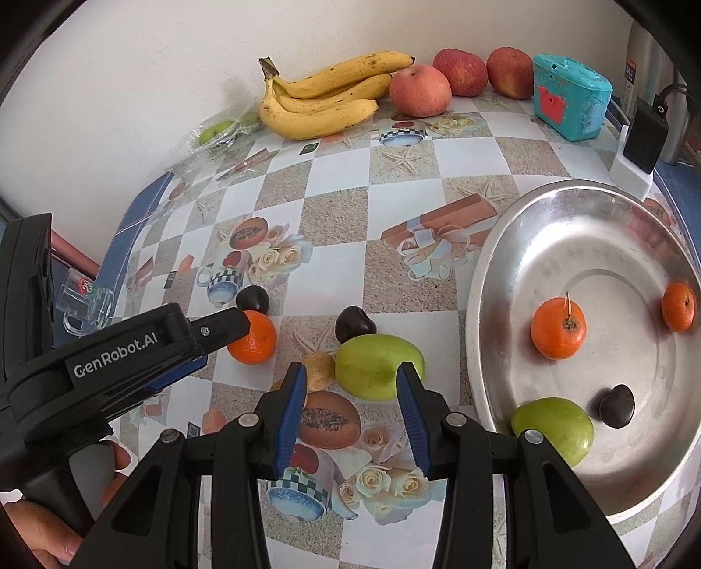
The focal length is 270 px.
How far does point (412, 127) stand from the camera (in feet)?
0.82

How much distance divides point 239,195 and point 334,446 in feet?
0.98

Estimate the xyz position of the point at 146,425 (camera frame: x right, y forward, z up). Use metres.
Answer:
(-0.235, 0.221, -0.144)

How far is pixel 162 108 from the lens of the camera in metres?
0.34

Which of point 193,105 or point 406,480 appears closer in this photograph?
point 406,480

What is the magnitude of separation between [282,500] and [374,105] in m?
0.40

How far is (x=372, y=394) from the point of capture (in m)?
0.14

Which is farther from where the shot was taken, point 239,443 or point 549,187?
point 549,187

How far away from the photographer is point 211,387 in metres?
0.21

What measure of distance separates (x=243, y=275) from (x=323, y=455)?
6.91 inches

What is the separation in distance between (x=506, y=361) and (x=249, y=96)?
20.91 inches

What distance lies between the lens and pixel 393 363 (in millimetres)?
136

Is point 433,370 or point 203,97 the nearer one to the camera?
point 433,370

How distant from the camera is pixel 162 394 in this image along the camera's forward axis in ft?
0.75

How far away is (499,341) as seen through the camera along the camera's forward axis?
141 millimetres

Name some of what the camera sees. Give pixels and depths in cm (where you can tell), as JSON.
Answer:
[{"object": "green fruit", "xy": [377, 366], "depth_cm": 13.7}, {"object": "teal box", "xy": [570, 97]}, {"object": "black charger", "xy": [644, 140]}, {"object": "metal bowl", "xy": [490, 271], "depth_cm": 14.0}, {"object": "dark plum", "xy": [616, 405]}]

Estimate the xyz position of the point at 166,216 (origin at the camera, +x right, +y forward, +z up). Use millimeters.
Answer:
(-313, 367, 146)

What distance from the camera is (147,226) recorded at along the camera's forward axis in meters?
0.39
